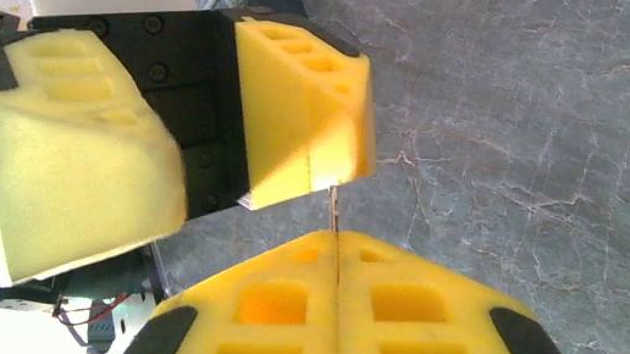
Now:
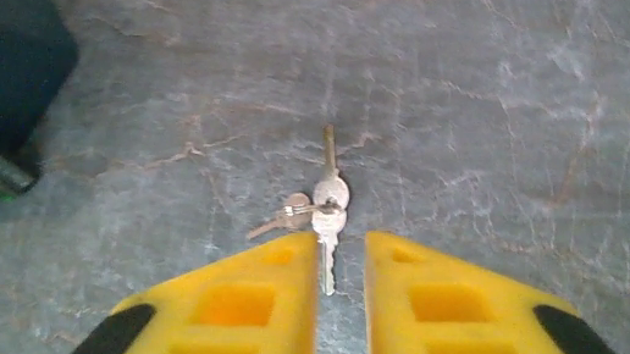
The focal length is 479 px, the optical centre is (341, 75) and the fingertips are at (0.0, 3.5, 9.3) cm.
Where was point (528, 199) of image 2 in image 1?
out of view
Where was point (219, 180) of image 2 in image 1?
[424, 192]
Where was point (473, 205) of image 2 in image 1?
out of view
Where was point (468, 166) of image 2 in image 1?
out of view
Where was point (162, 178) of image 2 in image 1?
[373, 175]
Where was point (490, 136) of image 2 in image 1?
out of view
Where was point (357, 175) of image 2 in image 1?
[561, 230]
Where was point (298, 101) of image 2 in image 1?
[515, 145]
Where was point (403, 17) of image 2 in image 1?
out of view
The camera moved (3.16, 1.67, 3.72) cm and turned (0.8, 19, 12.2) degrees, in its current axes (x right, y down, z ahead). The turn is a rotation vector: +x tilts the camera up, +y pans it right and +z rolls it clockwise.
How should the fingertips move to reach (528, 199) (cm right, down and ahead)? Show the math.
Same point in image 1: out of view, so can't triangulate
Estimated depth: about 16.7 cm
Right of the camera = (x - centre x) * depth / focal length = (528 - 341) * 16.7 / 479 = 6.5 cm
Down from the camera = (y - centre y) * depth / focal length = (199 - 75) * 16.7 / 479 = 4.3 cm
From the fingertips = (right, down, depth) - fingertips = (6.5, 4.3, 16.7) - (0.0, 3.5, 9.3) = (6.5, 0.8, 7.4) cm
If I closed now, would that point be between the fingertips? no
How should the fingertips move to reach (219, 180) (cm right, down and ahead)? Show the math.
Same point in image 1: (424, 192)
Lens distortion: small
Corrected for the turn = (424, 192) rotated by (-0.8, -19, -12.2) degrees = (288, 195)
Shift in x = 288 - 219 = 69 px
Pixels from centre = 288 - 341 = -53 px
Depth = (focal length * move right - pixels from centre * move ahead) / shift = (479 * 3.16 - (-53) * 3.72) / 69 = (1513.64 - (-197.16)) / 69 = 1710.8 / 69 = 24.8 cm
Right of the camera = (x - centre x) * depth / focal length = (219 - 341) * 24.8 / 479 = -6.3 cm
Down from the camera = (y - centre y) * depth / focal length = (180 - 75) * 24.8 / 479 = 5.4 cm
From the fingertips = (right, down, depth) - fingertips = (-6.3, 5.4, 24.8) - (0.0, 3.5, 9.3) = (-6.3, 1.9, 15.5) cm
If I closed now, would that point be between the fingertips? no
